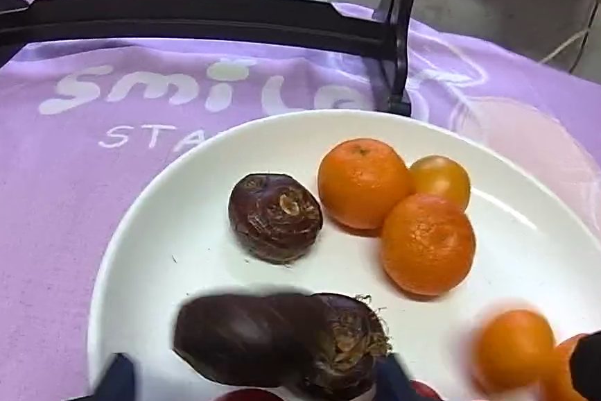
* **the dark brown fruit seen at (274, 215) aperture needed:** 43 mm
